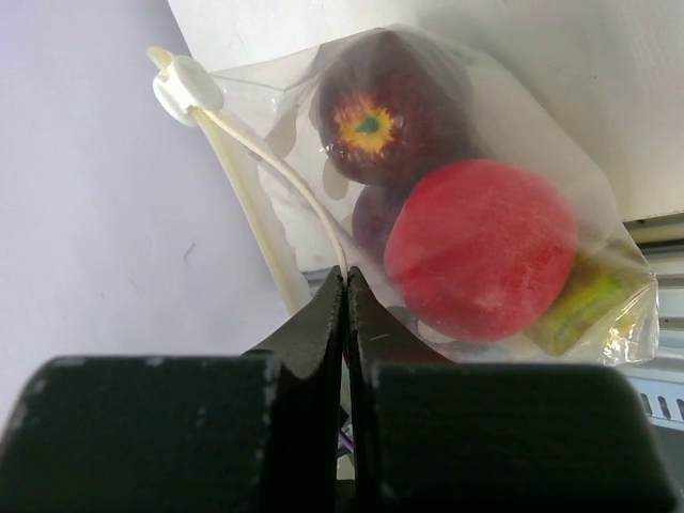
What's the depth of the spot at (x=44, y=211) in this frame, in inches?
22.5 in
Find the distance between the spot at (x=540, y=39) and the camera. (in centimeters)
25.7 cm
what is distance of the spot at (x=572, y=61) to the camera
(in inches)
9.8 in
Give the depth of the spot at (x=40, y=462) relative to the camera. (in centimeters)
3.3 cm
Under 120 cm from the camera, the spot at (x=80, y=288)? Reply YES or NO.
YES
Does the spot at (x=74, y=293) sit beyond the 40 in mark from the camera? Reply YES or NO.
NO
